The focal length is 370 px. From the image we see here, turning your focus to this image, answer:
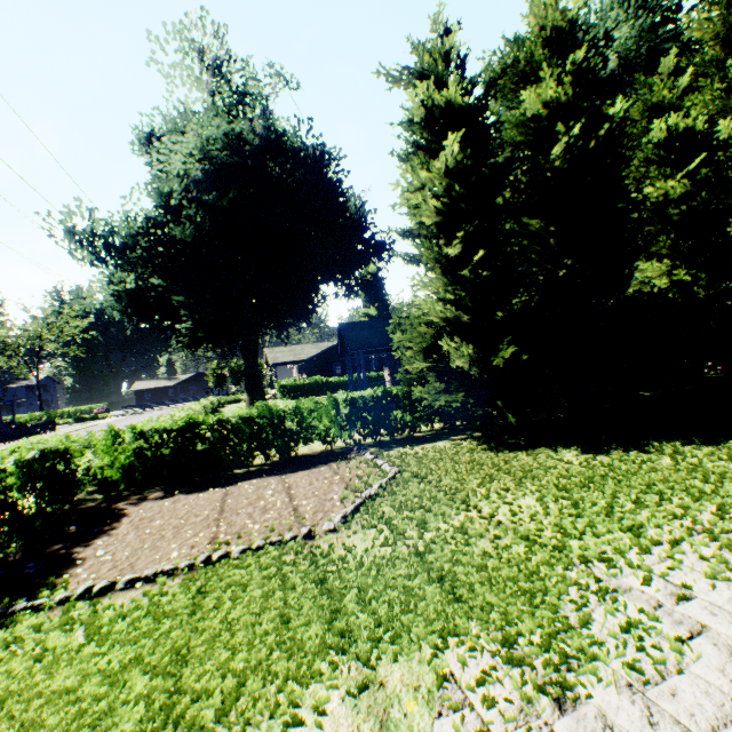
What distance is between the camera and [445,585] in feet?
13.3

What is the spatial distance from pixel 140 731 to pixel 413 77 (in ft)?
47.0

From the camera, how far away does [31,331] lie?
210 ft

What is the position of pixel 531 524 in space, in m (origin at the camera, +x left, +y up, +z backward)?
(-2.39, -2.29, -5.30)

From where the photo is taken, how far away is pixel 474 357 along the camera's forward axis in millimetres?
9273

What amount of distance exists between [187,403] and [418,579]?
79.9 meters

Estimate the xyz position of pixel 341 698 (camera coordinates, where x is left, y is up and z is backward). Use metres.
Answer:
(0.19, -2.63, -2.90)

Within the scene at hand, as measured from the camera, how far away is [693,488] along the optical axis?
219 inches

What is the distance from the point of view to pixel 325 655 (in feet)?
10.8

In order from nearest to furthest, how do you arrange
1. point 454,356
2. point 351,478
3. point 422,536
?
1. point 422,536
2. point 351,478
3. point 454,356

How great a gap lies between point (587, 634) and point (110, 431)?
1105 centimetres

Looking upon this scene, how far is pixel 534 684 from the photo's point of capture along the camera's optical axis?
2781 mm

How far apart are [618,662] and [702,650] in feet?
2.24

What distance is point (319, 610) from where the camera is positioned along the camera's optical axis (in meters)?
3.90

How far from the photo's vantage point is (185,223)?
21312mm

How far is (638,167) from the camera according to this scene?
13.9 m

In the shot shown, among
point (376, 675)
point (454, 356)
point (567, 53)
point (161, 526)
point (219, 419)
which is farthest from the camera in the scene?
point (567, 53)

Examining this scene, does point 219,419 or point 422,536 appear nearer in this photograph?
point 422,536

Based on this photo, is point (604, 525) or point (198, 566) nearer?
point (604, 525)

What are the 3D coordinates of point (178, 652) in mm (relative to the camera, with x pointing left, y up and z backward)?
(1838, -2816, -3598)

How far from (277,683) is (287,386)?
38.8 metres

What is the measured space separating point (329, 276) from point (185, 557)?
28.9 m

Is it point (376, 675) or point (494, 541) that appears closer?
point (376, 675)
